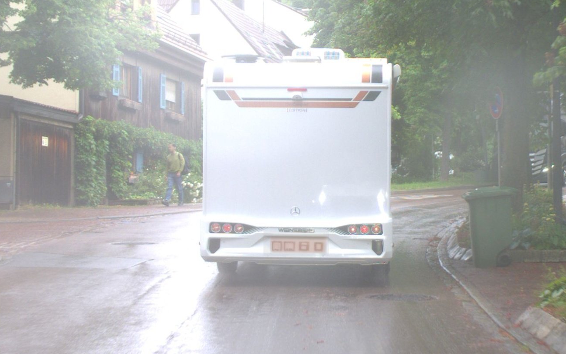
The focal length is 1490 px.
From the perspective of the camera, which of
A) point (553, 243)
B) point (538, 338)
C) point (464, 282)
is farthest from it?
point (553, 243)

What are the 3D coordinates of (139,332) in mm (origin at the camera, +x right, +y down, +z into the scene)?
(-1240, 1334, 12832)

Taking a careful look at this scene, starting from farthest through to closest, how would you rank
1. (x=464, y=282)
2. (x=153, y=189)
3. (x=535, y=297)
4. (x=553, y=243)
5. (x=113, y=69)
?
(x=153, y=189) → (x=113, y=69) → (x=553, y=243) → (x=464, y=282) → (x=535, y=297)

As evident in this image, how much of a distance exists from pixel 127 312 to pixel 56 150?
26.8m

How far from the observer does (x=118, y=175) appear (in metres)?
43.9

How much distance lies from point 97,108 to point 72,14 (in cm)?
930

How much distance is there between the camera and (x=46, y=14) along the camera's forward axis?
37579 mm

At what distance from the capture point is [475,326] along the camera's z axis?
523 inches

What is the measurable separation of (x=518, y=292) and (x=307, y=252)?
240 cm

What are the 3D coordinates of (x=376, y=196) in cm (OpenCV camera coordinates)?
(107, 23, 1688)

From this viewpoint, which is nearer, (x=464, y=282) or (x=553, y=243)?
(x=464, y=282)

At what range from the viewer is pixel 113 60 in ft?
121

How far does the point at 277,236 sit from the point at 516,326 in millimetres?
4322

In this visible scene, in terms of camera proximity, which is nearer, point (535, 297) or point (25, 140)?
point (535, 297)

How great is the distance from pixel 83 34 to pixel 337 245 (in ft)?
62.5

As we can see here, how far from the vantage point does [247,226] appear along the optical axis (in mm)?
16856

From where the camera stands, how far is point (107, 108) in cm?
4409

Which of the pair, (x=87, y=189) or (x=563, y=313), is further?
(x=87, y=189)

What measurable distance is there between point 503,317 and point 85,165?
2930 cm

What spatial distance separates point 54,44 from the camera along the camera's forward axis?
37782 mm

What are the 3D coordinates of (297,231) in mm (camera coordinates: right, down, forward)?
(164, 614, 16869)

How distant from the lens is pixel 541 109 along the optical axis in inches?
1106

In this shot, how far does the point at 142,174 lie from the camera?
46109 millimetres
